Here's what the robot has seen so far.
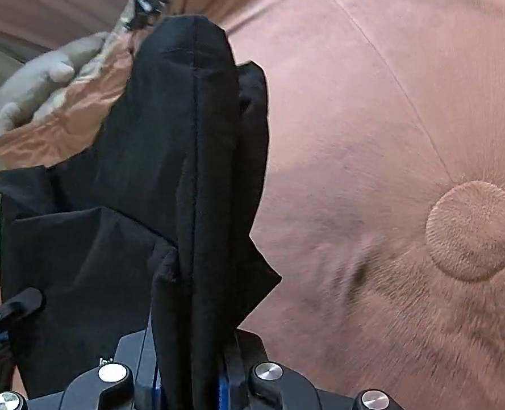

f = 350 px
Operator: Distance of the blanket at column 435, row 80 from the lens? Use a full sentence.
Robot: The camera is separated from the blanket at column 435, row 80 by 19.6cm.
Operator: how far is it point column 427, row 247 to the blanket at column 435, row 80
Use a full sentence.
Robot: Point column 427, row 247 and the blanket at column 435, row 80 sit about 11.1cm from each other.
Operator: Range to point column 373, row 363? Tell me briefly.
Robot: The depth of point column 373, row 363 is 15.1cm.
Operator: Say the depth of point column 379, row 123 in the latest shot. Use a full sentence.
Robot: The scene depth at point column 379, row 123 in the latest shot is 21.9cm.
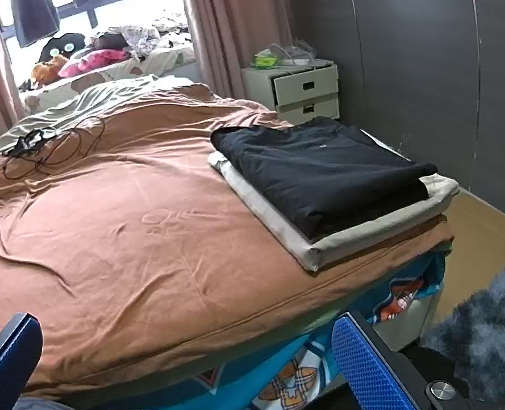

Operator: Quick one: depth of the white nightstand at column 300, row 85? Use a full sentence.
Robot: Judging by eye, the white nightstand at column 300, row 85 is 174.1cm from the camera.
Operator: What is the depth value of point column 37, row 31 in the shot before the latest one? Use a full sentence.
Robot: The range from the camera to point column 37, row 31 in the shot before the latest one is 133.8cm.
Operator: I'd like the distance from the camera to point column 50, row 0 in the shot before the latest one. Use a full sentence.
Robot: From the lens, point column 50, row 0 in the shot before the latest one is about 120.9cm away.
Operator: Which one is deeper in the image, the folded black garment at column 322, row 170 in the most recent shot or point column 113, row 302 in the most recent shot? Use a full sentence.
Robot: Between point column 113, row 302 in the most recent shot and the folded black garment at column 322, row 170 in the most recent shot, the one lying at greater depth is the folded black garment at column 322, row 170 in the most recent shot.
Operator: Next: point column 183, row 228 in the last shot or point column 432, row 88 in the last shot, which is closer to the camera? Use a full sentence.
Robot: Looking at point column 183, row 228 in the last shot and point column 432, row 88 in the last shot, the camera sits closer to point column 183, row 228 in the last shot.
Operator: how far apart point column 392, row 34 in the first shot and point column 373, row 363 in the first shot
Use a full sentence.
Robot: Point column 392, row 34 in the first shot and point column 373, row 363 in the first shot are 23.2cm apart.
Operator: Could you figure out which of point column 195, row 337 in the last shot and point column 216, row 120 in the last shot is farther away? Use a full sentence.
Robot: Of point column 195, row 337 in the last shot and point column 216, row 120 in the last shot, the more remote from the camera is point column 216, row 120 in the last shot.
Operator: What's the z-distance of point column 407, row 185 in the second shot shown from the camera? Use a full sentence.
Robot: Point column 407, row 185 in the second shot shown has a depth from the camera of 49.1cm.
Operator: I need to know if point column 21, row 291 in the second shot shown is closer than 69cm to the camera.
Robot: yes
